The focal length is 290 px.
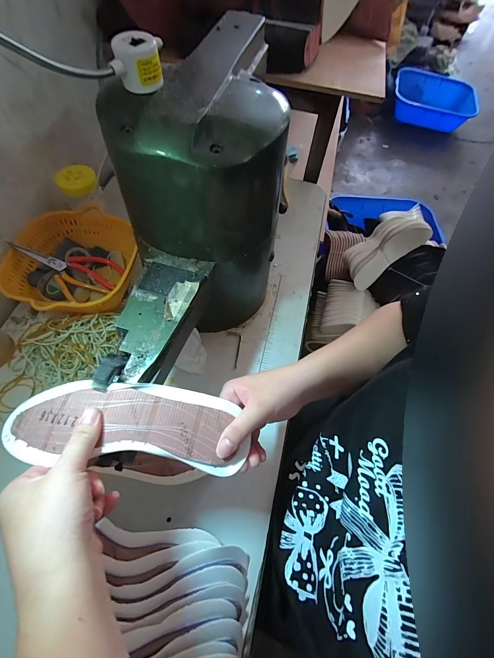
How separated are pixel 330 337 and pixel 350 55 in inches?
28.97

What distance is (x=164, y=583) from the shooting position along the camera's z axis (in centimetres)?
31.7

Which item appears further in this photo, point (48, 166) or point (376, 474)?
point (48, 166)

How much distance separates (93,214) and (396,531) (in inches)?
24.44

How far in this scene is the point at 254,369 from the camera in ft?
1.64

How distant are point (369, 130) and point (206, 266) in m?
2.26

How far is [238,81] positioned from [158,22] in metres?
0.42

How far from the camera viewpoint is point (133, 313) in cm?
32.8

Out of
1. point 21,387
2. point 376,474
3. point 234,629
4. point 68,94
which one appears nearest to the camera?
point 376,474

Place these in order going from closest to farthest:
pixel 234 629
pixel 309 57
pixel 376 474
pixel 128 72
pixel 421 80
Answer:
pixel 376 474 < pixel 128 72 < pixel 234 629 < pixel 309 57 < pixel 421 80

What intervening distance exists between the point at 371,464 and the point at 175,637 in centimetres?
27.4

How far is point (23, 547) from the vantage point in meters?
0.18

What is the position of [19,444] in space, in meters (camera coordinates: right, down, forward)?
(-0.209, 0.106, 0.262)

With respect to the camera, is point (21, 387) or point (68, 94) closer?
point (21, 387)

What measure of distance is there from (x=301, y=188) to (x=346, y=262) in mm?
379

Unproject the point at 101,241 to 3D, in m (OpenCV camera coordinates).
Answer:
(-0.295, -0.177, 0.578)

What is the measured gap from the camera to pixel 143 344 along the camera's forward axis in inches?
12.24

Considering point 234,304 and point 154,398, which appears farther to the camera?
point 234,304

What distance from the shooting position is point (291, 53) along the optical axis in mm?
561

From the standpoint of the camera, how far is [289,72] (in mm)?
577

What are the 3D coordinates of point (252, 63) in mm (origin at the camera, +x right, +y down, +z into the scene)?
(7, -342, 368)

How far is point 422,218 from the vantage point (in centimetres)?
139.6

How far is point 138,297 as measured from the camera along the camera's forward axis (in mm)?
338
